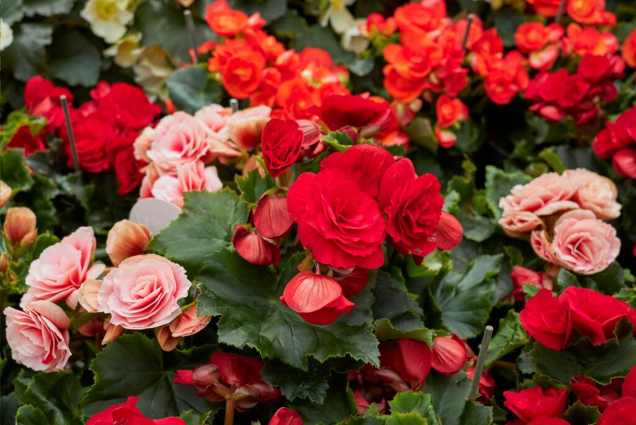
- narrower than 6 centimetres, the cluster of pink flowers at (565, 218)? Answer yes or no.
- no
